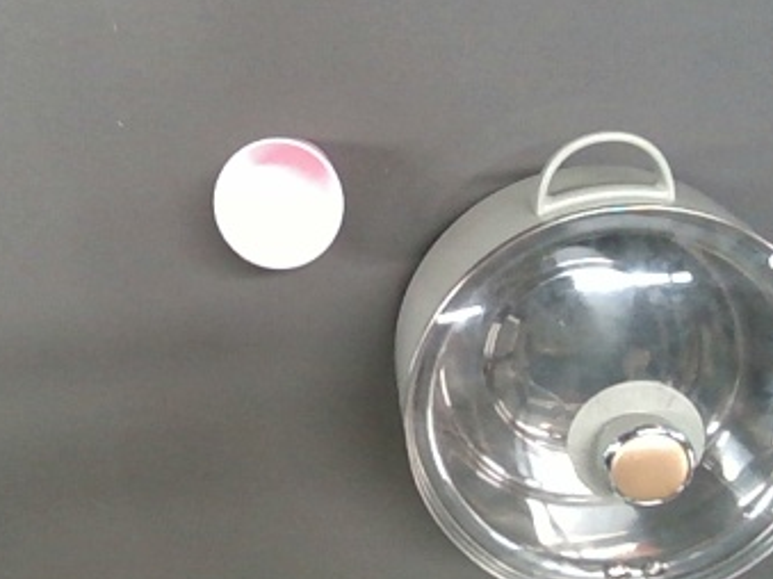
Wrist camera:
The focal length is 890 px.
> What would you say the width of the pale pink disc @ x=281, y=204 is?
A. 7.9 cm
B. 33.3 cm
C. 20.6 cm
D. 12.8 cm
A
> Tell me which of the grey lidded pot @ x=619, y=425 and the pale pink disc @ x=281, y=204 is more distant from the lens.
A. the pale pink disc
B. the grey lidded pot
A
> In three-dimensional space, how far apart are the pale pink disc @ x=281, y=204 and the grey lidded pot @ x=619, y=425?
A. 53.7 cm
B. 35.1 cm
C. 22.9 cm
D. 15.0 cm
C
